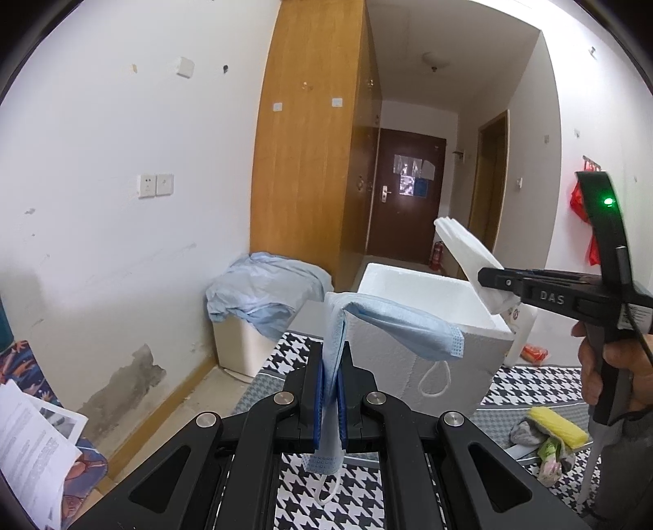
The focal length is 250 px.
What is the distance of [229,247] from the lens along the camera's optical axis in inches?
53.25

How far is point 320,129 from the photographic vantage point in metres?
1.231

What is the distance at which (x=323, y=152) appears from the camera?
127.9cm

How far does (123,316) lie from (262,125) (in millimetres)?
1288

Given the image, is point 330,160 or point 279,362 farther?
point 330,160

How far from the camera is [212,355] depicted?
4.348 ft

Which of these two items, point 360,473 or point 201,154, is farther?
point 201,154

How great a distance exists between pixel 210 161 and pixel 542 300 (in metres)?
1.280

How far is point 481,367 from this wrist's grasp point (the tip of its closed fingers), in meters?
0.189

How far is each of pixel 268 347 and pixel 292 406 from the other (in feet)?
3.837

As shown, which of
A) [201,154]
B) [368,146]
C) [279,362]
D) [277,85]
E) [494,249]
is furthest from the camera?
[368,146]

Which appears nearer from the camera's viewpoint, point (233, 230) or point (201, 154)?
point (201, 154)

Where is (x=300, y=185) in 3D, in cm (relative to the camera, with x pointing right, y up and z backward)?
(-16.2, 57.0, -137.7)

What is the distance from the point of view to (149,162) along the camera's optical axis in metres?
0.669

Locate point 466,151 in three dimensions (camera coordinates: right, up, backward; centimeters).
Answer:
(182.8, 175.0, -261.9)

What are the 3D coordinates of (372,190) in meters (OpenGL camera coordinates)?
(0.682, 1.437, -3.632)

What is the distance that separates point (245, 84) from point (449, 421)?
1590 mm

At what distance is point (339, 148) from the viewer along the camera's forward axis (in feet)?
4.112

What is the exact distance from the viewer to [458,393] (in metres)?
0.234

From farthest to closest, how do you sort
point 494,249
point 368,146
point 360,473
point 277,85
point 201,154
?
point 368,146
point 494,249
point 277,85
point 201,154
point 360,473

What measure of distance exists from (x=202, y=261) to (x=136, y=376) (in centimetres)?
64.4

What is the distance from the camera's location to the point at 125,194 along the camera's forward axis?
61.1cm

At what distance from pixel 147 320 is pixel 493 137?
324.8cm

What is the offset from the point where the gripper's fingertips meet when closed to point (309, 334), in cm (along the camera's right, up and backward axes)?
(-3.7, -6.4, -34.6)

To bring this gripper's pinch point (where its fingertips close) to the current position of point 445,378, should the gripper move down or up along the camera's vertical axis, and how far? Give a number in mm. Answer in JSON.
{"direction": "down", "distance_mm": 66}

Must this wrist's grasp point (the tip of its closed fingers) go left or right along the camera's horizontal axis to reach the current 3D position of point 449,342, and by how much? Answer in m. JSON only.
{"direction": "right", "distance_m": 0.068}

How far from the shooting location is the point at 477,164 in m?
2.225
